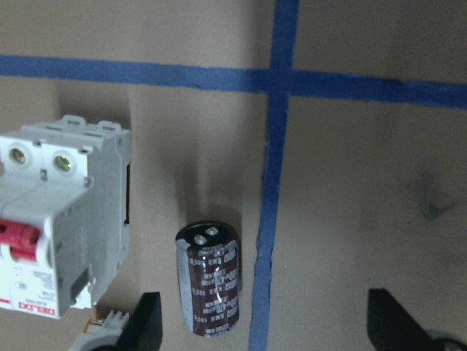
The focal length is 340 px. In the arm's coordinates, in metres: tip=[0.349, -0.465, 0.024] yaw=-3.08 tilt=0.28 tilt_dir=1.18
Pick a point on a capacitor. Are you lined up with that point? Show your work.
Capacitor: pixel (209, 278)
Spot straight below the gripper: (264, 263)
Error right in the image ≈ -0.023 m
Error up in the image ≈ 0.011 m (measured in the arm's xy plane; from this camera angle, the point appears below the landing spot)
Image right, in the arm's axes = (cos(yaw), sin(yaw)) = (cos(-3.08), sin(-3.08)) = (-0.998, -0.062)
Image up, in the arm's axes = (-sin(yaw), cos(yaw)) = (0.062, -0.998)
Move = error right × image right + error up × image up = -0.023 × (-0.998, -0.062) + 0.011 × (0.062, -0.998) = (0.024, -0.010) m
Target = tip + move = (0.349, -0.465) + (0.024, -0.010) = (0.373, -0.475) m
Length of the move = √(0.024² + (-0.010)²) = 0.026 m
Lined up (within 0.02 m)? 0.026 ≥ 0.02, so no
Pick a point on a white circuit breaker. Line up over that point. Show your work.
White circuit breaker: pixel (59, 234)
Spot straight below the gripper: (264, 263)
Error right in the image ≈ -0.069 m
Error up in the image ≈ 0.050 m
Image right, in the arm's axes = (cos(yaw), sin(yaw)) = (cos(-3.08), sin(-3.08)) = (-0.998, -0.062)
Image up, in the arm's axes = (-sin(yaw), cos(yaw)) = (0.062, -0.998)
Move = error right × image right + error up × image up = -0.069 × (-0.998, -0.062) + 0.050 × (0.062, -0.998) = (0.072, -0.046) m
Target = tip + move = (0.349, -0.465) + (0.072, -0.046) = (0.421, -0.511) m
Length of the move = √(0.072² + (-0.046)²) = 0.085 m
Lined up before the move (within 0.02 m)? 0.085 ≥ 0.02, so no
